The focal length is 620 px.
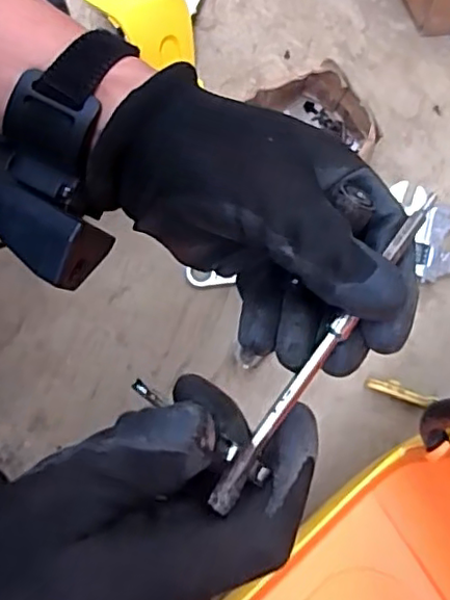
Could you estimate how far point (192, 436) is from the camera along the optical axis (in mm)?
226

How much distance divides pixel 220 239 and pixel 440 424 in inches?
10.60

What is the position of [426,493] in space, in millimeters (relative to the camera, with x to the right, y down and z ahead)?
(152, 135, 506)

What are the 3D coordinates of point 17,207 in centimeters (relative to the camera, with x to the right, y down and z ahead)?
(-8.8, -4.2, 26.9)

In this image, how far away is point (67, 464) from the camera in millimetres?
237

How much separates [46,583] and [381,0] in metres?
0.794

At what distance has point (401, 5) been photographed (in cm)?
77.4

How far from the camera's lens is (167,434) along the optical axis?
228mm

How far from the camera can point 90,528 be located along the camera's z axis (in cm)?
23.5

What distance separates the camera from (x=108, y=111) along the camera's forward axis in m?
0.242

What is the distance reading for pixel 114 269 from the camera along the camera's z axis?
764 mm

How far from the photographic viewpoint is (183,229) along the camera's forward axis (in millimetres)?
257

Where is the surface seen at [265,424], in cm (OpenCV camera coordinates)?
(1.5, 4.0, 23.4)

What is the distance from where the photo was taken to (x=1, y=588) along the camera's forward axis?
0.231 m
